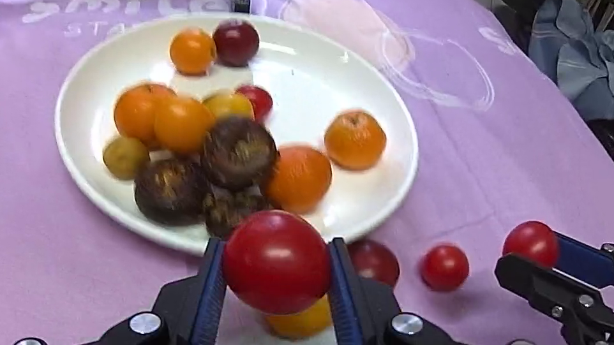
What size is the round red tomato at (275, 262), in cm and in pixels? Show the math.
True size ≈ 3.2 cm
Edges: (238, 225), (316, 302)
Size in pixels = √((316 - 238)² + (302 - 225)²) = 110 px
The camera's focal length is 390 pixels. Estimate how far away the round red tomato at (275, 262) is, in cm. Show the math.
Depth = focal length × true size / size in pixels = 390 × 3.2 / 110 = 11.3 cm
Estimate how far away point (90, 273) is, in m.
0.19
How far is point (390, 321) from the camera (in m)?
0.08
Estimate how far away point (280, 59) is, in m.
0.36
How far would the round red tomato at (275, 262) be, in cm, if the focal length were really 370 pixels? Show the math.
Depth = focal length × true size / size in pixels = 370 × 3.2 / 110 = 10.8 cm
